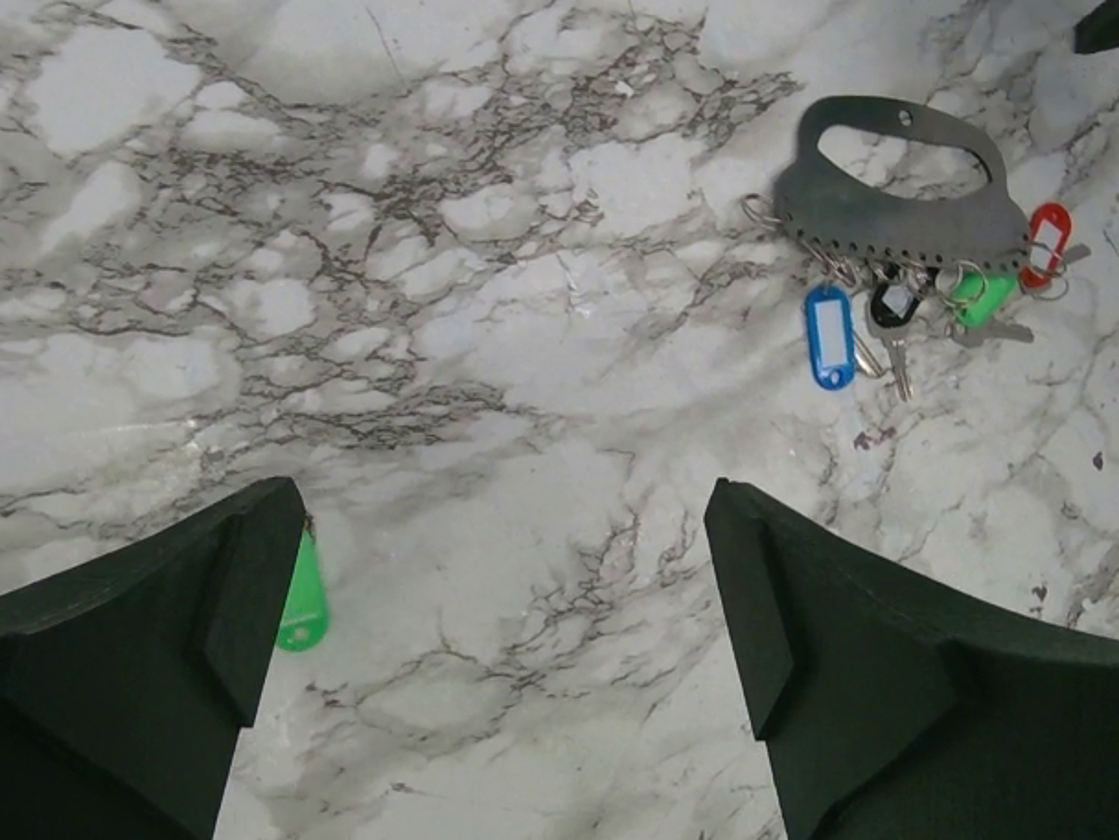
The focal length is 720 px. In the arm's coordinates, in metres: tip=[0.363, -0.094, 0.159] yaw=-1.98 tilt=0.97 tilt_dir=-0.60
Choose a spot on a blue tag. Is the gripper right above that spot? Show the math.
Blue tag: at (827, 306)
Spot straight below the gripper: (422, 479)
Gap right in the picture: about 0.187 m
Gap up in the picture: about 0.078 m
Picture right, in the arm's axes = (cos(yaw), sin(yaw)) = (cos(-1.98), sin(-1.98)) = (-0.398, -0.917)
Picture up, in the arm's axes = (-sin(yaw), cos(yaw)) = (0.917, -0.398)
Move = gap right * picture right + gap up * picture up = 0.187 * (-0.398, -0.917) + 0.078 * (0.917, -0.398) = (-0.003, -0.203) m
Goal = tip + move = (0.363, -0.094) + (-0.003, -0.203) = (0.360, -0.297) m
Distance to move = sqrt((-0.003)^2 + (-0.203)^2) = 0.203 m
Lined up (within 0.02 m)? 0.203 >= 0.02, so no
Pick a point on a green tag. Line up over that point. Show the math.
Green tag: at (306, 608)
Spot straight below the gripper: (422, 479)
Gap right in the picture: about -0.042 m
Gap up in the picture: about -0.048 m
Picture right, in the arm's axes = (cos(yaw), sin(yaw)) = (cos(-1.98), sin(-1.98)) = (-0.398, -0.917)
Picture up, in the arm's axes = (-sin(yaw), cos(yaw)) = (0.917, -0.398)
Move = gap right * picture right + gap up * picture up = -0.042 * (-0.398, -0.917) + (-0.048) * (0.917, -0.398) = (-0.027, 0.058) m
Goal = tip + move = (0.363, -0.094) + (-0.027, 0.058) = (0.336, -0.036) m
Distance to move = sqrt((-0.027)^2 + 0.058^2) = 0.064 m
Lined up to begin with (within 0.02 m)? 0.064 >= 0.02, so no
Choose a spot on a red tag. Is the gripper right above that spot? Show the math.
Red tag: at (1051, 223)
Spot straight below the gripper: (422, 479)
Gap right in the picture: about 0.327 m
Gap up in the picture: about 0.130 m
Picture right, in the arm's axes = (cos(yaw), sin(yaw)) = (cos(-1.98), sin(-1.98)) = (-0.398, -0.917)
Picture up, in the arm's axes = (-sin(yaw), cos(yaw)) = (0.917, -0.398)
Move = gap right * picture right + gap up * picture up = 0.327 * (-0.398, -0.917) + 0.130 * (0.917, -0.398) = (-0.011, -0.352) m
Goal = tip + move = (0.363, -0.094) + (-0.011, -0.352) = (0.352, -0.446) m
Distance to move = sqrt((-0.011)^2 + (-0.352)^2) = 0.352 m
Lined up (within 0.02 m)? 0.352 >= 0.02, so no
